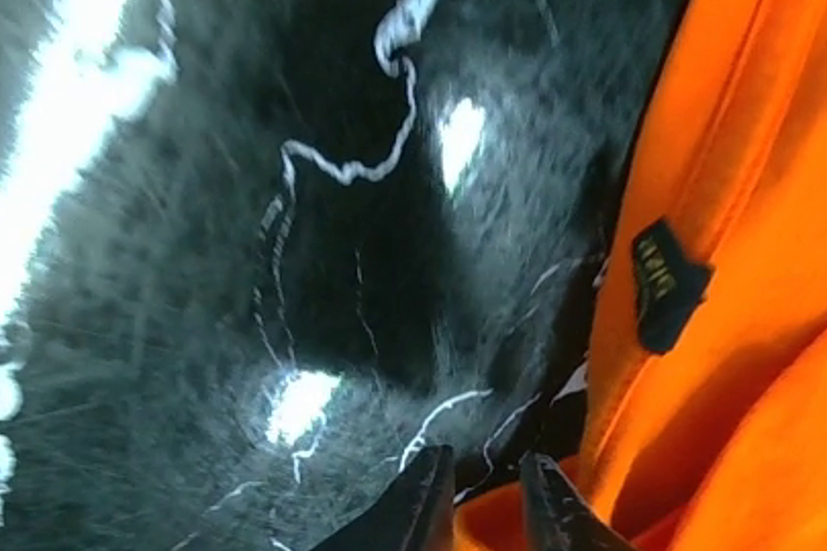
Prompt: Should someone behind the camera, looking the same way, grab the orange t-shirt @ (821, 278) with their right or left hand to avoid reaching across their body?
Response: right

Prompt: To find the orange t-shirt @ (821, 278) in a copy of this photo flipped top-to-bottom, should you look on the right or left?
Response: right

